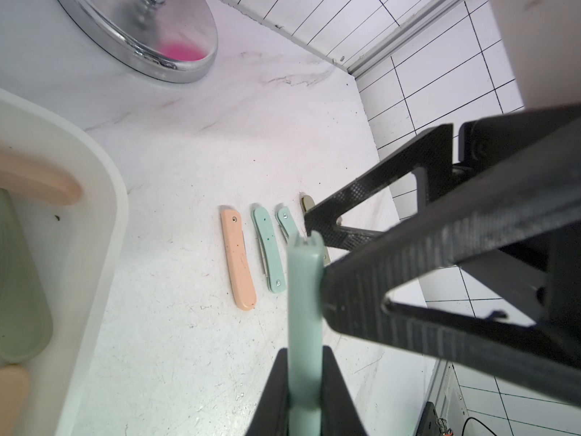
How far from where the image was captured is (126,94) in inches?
8.83

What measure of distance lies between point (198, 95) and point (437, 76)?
0.597 meters

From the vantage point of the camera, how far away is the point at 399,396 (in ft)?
1.413

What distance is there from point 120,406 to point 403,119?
29.16 inches

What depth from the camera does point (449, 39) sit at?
1.889ft

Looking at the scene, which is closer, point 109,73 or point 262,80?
point 109,73

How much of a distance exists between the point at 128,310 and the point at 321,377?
173mm

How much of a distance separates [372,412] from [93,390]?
363 millimetres

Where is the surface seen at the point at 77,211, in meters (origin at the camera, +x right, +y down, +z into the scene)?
(-0.146, -0.004, 0.171)

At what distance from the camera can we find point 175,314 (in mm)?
208

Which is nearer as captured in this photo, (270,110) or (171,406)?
(171,406)

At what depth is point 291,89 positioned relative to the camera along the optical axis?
1.413 ft

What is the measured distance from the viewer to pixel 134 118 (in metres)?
0.224

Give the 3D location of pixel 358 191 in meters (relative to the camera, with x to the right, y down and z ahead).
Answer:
(0.033, -0.012, 0.115)

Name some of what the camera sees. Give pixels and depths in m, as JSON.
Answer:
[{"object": "mint-green fruit knife", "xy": [304, 294], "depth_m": 0.066}, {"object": "storage box", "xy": [112, 226], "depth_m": 0.140}]

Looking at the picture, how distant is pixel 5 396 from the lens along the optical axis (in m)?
0.126

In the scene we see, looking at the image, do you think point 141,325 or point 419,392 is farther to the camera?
point 419,392

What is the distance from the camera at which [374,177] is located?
0.114 meters
